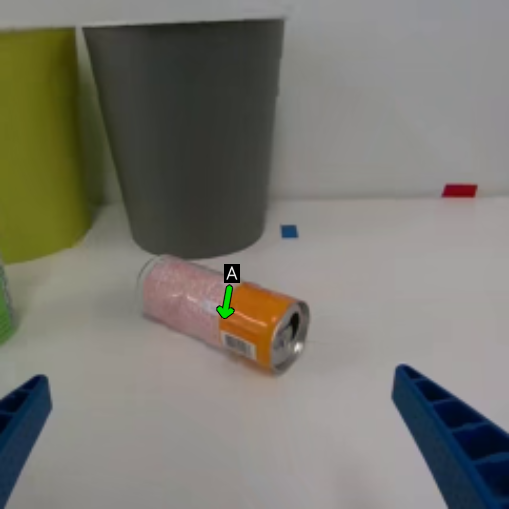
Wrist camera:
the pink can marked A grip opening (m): 0.05
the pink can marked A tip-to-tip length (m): 0.13
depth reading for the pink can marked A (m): 0.32
